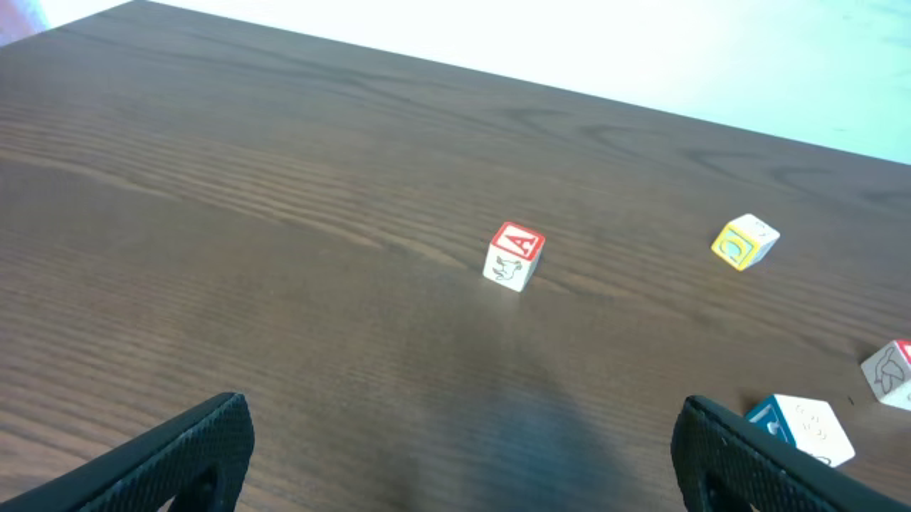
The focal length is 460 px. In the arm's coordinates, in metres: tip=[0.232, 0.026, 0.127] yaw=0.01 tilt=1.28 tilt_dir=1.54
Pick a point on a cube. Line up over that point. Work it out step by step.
Cube: at (799, 420)
Where the gripper would land: below the picture
Offset right in the picture ≈ 0.199 m
Offset up in the picture ≈ 0.072 m
Picture right, in the arm's axes = (cos(yaw), sin(yaw)) = (cos(0.01), sin(0.01)) = (1.000, 0.010)
Picture up, in the arm's axes = (-sin(yaw), cos(yaw)) = (-0.010, 1.000)
Move = offset right × picture right + offset up × picture up = 0.199 × (1.000, 0.010) + 0.072 × (-0.010, 1.000) = (0.198, 0.074) m
Target = tip + move = (0.232, 0.026) + (0.198, 0.074) = (0.430, 0.100) m
Distance to move = √(0.198² + 0.074²) = 0.211 m
Already lined up (within 0.02 m)? 0.211 ≥ 0.02, so no
